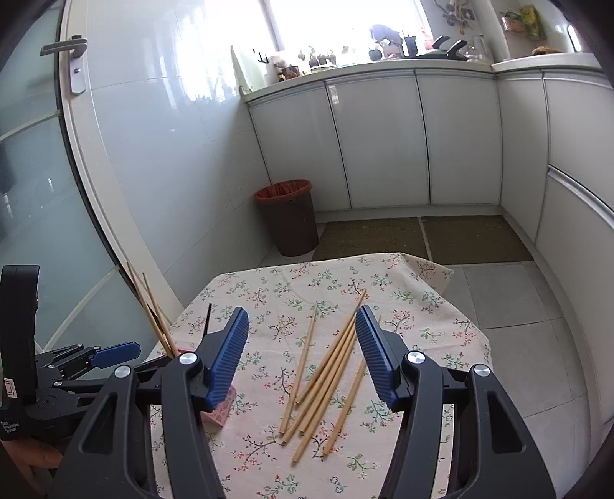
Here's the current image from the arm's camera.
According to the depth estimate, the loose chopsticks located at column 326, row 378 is 29.9 cm from the camera.
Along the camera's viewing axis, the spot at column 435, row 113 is 76.0 cm out.
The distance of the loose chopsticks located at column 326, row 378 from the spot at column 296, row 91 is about 108.7 cm.
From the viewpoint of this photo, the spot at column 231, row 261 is 91.9 cm away.
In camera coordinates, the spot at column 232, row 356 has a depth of 8.9 cm.
